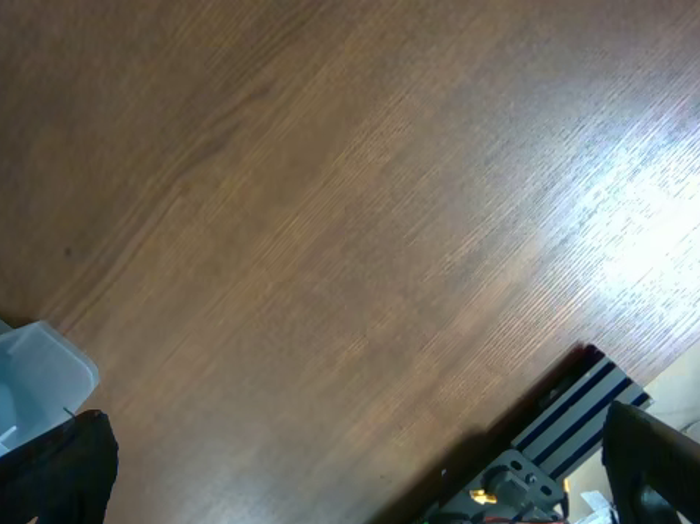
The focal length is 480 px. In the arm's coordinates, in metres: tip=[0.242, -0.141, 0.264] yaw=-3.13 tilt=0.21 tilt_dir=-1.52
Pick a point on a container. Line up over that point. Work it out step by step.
Container: pixel (15, 369)
Spot straight below the gripper: (345, 231)
Offset right in the picture ≈ -0.252 m
Offset up in the picture ≈ -0.102 m
Picture right, in the arm's axes = (cos(yaw), sin(yaw)) = (cos(-3.13), sin(-3.13)) = (-1.000, -0.012)
Picture up, in the arm's axes = (-sin(yaw), cos(yaw)) = (0.012, -1.000)
Move = offset right × picture right + offset up × picture up = -0.252 × (-1.000, -0.012) + (-0.102) × (0.012, -1.000) = (0.251, 0.105) m
Goal = tip + move = (0.242, -0.141) + (0.251, 0.105) = (0.493, -0.036) m
Distance to move = √(0.251² + 0.105²) = 0.272 m
Lined up already (within 0.02 m)? 0.272 ≥ 0.02, so no
